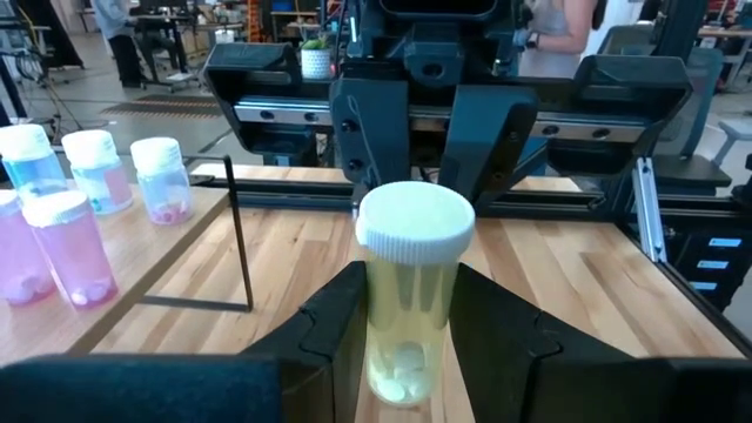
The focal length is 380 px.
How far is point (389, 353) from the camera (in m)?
0.104
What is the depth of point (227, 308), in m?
0.419
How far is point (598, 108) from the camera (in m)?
0.145
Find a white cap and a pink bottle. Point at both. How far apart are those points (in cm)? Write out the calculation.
White cap: pixel (416, 217), depth: about 9.0 cm
Pink bottle: pixel (59, 213), depth: about 18.5 cm
Gap in the image plane: about 16.6 cm
Depth gap = 18.5 - 9.0 = 9.5 cm
Distance = sqrt(gap in the image plane^2 + depth gap^2) = sqrt(16.6^2 + 9.5^2) = 19.1 cm
